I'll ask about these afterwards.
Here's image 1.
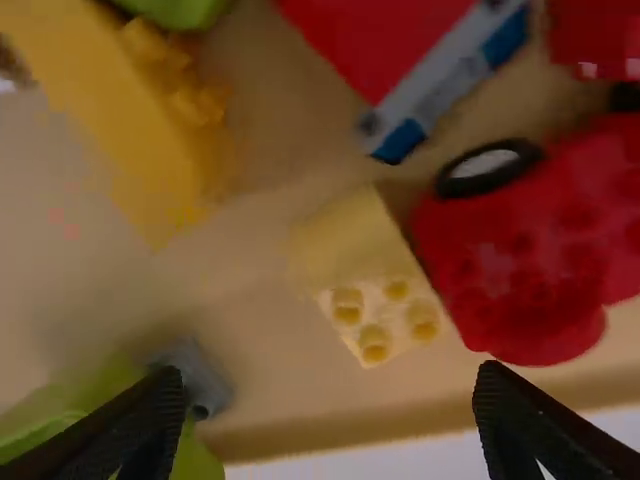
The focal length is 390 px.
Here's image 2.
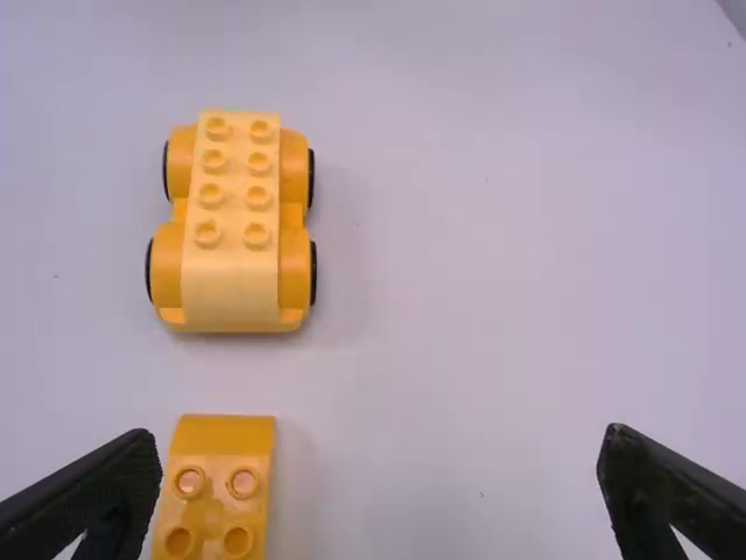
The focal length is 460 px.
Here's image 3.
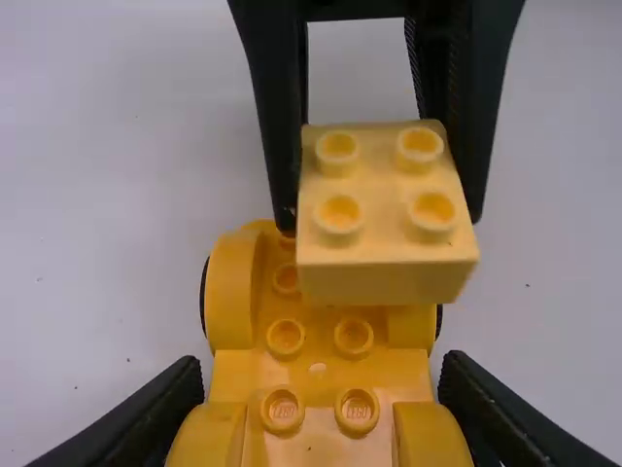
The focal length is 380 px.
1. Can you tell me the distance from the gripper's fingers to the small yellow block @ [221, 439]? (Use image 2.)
about 7.3 cm
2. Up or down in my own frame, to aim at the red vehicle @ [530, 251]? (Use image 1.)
up
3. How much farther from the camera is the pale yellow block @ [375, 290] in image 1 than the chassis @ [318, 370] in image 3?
2.8 cm
